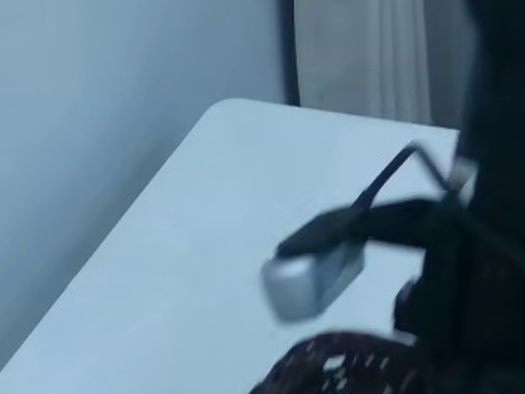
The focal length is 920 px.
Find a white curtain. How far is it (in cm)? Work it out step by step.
Location: (359, 9)
Edge pixels: (295, 15), (423, 9)
Size in the image = sqrt((423 - 295)^2 + (15 - 9)^2) = 128 px
Physical size ≈ 18.9 cm
Distance = focal length * physical size / size in the image = 920 * 18.9 / 128 = 135.8 cm
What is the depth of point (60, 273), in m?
0.971
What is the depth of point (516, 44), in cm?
33.0
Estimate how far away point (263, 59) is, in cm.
131.3
